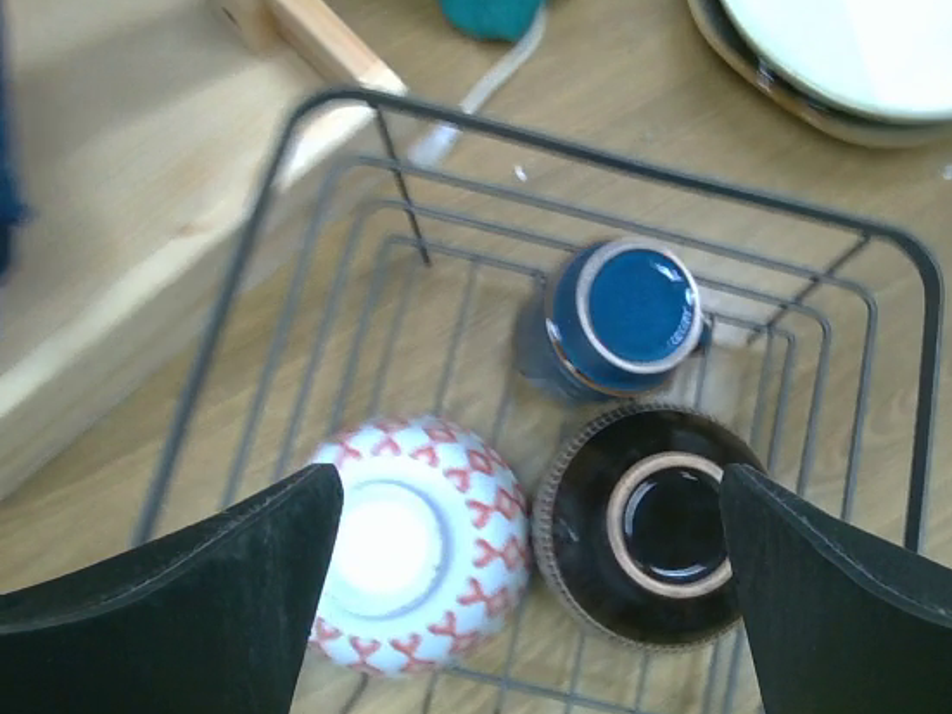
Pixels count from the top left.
1. Gripper pointing at the green cloth at (489, 6) with under 5 cm of offset from its axis? Write 1 for yes and 0 for no.
1
2. Gripper pointing at the patterned bowl at (427, 573) with under 4.9 cm of offset from its axis? Write 1 for yes and 0 for no.
0
3. Can you see if the cream plate at (892, 45) is left of the fingertips? Write 1 for yes and 0 for no.
0
4. How much approach distance remains between the fingertips and the green cloth at (489, 6)? Measure in cm.
31.3 cm
5. How far forward is the cream plate at (892, 45), measured from the fingertips along where the gripper points? Measure in cm.
26.9 cm
6. How far ahead, along the approach direction, is the dish rack at (389, 313) from the gripper fingers? Measure in cm.
17.6 cm
7. The dish rack at (389, 313), left of the hand or right of it?
left
